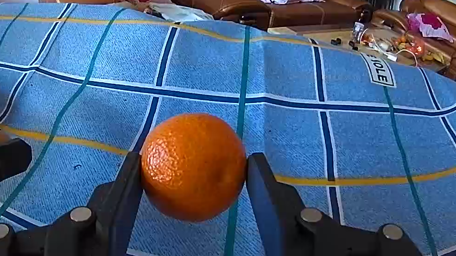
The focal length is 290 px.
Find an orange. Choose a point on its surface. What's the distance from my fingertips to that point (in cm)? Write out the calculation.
Where the fingertips would meet: pixel (195, 164), depth ~ 12.9 cm
Orange: pixel (193, 157), depth ~ 10.4 cm
Forward = object depth - fingertip depth = 10.4 - 12.9 = -2.5 cm
Right of the fingertips ~ -0.1 cm
Down from the fingertips ~ -1.0 cm
Total distance = sqrt(forward**2 + right**2 + down**2) = sqrt((-2.5)**2 + (-0.1)**2 + (-1.0)**2) = 2.7 cm
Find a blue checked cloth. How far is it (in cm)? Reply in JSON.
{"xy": [417, 155], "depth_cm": 20.0}
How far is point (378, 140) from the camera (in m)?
0.218
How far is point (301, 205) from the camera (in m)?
0.082
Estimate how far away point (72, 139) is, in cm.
22.1
